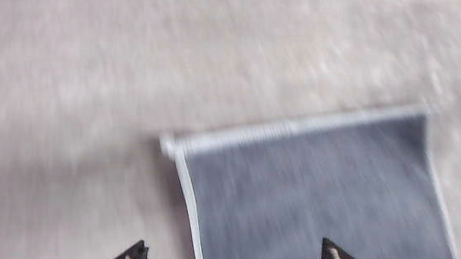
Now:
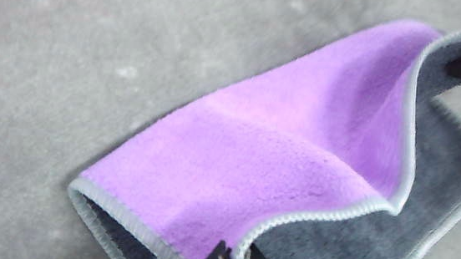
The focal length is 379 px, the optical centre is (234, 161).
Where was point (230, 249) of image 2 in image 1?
on the gripper
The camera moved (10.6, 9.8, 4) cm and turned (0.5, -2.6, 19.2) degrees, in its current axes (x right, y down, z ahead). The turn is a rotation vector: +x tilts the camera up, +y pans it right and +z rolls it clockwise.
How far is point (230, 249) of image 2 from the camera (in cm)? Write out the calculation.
Match in image 1: it moves with the camera, so can't triangulate
Depth by eye ≈ 11.9 cm
